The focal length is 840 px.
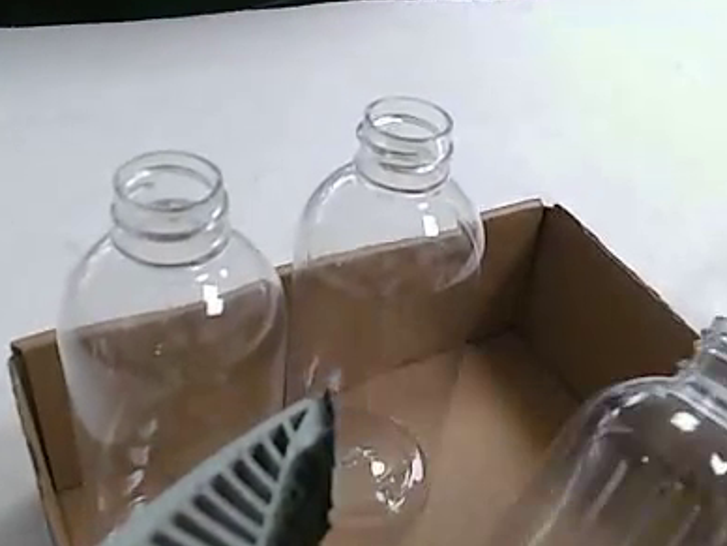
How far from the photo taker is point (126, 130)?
1.337ft

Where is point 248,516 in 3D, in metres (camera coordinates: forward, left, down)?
(0.100, 0.013, 0.028)

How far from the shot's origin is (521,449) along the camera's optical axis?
0.286 m

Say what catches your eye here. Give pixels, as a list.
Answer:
- clear bottle [626,498]

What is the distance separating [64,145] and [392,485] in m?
0.237

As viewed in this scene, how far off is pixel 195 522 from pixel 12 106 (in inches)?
14.78

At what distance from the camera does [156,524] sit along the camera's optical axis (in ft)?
0.319

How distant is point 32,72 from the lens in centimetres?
44.4

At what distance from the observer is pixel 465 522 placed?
0.263 meters

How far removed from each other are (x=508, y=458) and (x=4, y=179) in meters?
0.252

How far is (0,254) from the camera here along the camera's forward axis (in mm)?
346

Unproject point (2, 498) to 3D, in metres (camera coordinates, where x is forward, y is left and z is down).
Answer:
(0.270, 0.111, 0.069)

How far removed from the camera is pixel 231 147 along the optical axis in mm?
402

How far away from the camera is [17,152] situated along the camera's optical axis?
39.6 centimetres
